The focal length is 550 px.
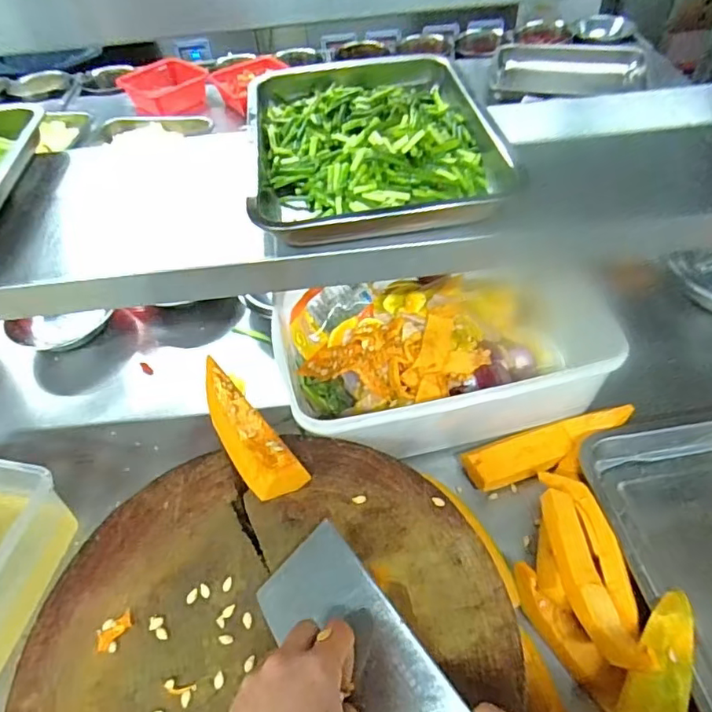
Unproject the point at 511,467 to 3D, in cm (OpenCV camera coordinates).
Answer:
(17.4, 12.5, 62.1)

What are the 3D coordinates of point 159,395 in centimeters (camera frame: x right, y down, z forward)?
(-28.0, 5.6, 78.7)

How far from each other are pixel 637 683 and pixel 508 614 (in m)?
0.119

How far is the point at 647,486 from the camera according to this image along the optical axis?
0.632 m

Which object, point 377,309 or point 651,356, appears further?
point 651,356

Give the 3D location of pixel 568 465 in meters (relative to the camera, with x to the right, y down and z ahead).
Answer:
(0.242, 0.125, 0.631)

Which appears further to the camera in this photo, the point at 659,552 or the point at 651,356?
the point at 651,356

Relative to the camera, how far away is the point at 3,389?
930 mm

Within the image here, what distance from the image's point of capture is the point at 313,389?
2.404 ft

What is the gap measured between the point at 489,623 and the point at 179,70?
1.578m

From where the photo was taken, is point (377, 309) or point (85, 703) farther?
point (377, 309)

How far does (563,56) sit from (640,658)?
1558 millimetres

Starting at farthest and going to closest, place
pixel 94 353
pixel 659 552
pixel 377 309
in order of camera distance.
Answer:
1. pixel 94 353
2. pixel 377 309
3. pixel 659 552

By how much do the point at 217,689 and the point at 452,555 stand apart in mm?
218

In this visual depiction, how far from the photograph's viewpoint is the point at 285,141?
642 millimetres

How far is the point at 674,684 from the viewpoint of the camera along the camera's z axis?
445 millimetres

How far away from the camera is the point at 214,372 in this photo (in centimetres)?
60.6

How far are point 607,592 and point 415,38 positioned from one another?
5.088ft

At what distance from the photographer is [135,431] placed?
0.730 meters

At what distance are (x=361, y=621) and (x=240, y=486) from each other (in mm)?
193

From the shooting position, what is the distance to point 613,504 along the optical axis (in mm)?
615

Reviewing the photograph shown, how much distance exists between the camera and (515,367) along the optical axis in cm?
69.8

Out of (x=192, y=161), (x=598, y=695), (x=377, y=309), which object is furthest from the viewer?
(x=192, y=161)
